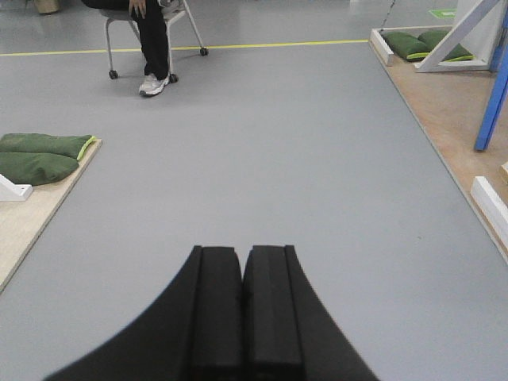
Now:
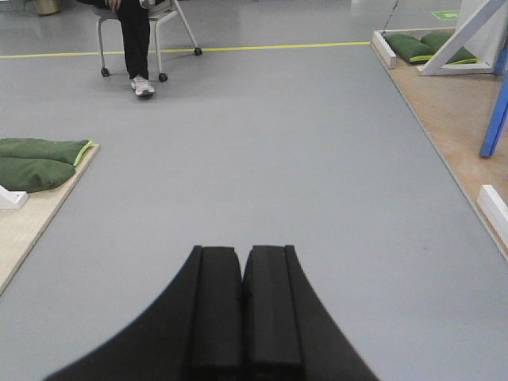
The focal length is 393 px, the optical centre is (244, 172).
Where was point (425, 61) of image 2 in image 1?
[422, 58]
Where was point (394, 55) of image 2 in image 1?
[391, 53]
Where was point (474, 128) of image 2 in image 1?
[469, 123]
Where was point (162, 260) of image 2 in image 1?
[164, 249]
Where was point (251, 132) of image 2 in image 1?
[250, 127]
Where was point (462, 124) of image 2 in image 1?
[457, 119]
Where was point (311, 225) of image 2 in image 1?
[309, 215]
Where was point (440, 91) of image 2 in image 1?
[437, 87]
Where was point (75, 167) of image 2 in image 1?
[79, 161]
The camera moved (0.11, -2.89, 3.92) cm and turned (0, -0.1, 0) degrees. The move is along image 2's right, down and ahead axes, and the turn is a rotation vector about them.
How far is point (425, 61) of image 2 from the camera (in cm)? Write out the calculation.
In image 1: (422, 58)
Lens distortion: small
Without the rotation = (422, 58) rotated by (0, 0.1, 0) degrees = (423, 58)
Parallax in y = 58 - 61 = -3 px, too small to triangulate
Depth ~ 251.7 cm
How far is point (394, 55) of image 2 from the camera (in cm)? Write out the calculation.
In image 1: (391, 53)
Lens distortion: small
Without the rotation = (391, 53) rotated by (0, 0.1, 0) degrees = (392, 53)
Parallax in x = 392 - 394 = -2 px, too small to triangulate
Depth ~ 245.8 cm
